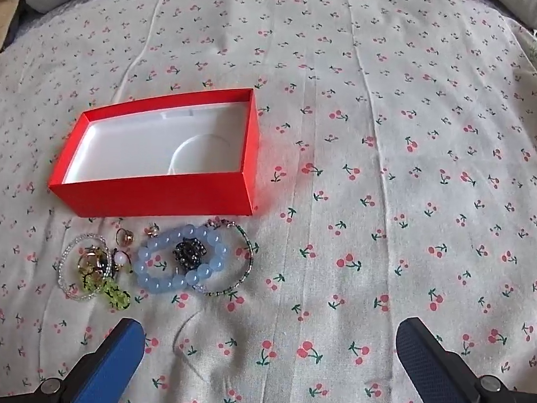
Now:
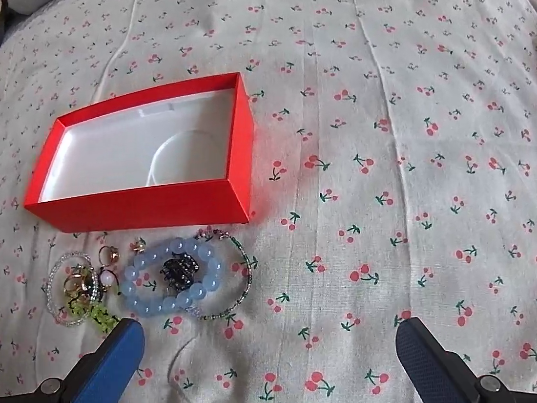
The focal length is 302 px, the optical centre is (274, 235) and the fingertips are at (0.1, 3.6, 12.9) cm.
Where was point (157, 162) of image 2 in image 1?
[177, 158]
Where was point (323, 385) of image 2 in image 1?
[313, 353]
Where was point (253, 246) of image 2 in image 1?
[256, 235]
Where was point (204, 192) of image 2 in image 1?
[219, 183]
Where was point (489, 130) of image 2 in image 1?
[464, 149]
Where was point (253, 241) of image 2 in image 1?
[255, 230]
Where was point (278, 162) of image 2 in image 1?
[279, 167]
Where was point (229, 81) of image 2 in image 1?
[242, 95]
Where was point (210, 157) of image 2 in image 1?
[224, 157]
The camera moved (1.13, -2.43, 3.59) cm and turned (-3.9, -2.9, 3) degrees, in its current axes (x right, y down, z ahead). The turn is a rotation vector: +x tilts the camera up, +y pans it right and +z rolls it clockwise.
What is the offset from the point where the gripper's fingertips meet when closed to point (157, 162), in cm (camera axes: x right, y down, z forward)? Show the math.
Match in image 1: (177, 158)
Lens distortion: too large to triangulate
Estimated depth ≈ 19.4 cm
Right of the camera ≈ -8.1 cm
Down from the camera ≈ -5.0 cm
From the fingertips = (right, down, depth) − fingertips = (-8.1, -5.0, 19.4) − (0.1, 3.6, 12.9) = (-8.2, -8.6, 6.5) cm
Between the fingers? no
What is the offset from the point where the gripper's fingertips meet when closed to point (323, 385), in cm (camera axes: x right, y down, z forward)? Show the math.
Match in image 1: (313, 353)
Lens distortion: too large to triangulate
Estimated depth ≈ 16.9 cm
Right of the camera ≈ 3.1 cm
Down from the camera ≈ 9.3 cm
From the fingertips = (right, down, depth) − fingertips = (3.1, 9.3, 16.9) − (0.1, 3.6, 12.9) = (3.0, 5.7, 4.0) cm
Between the fingers? no
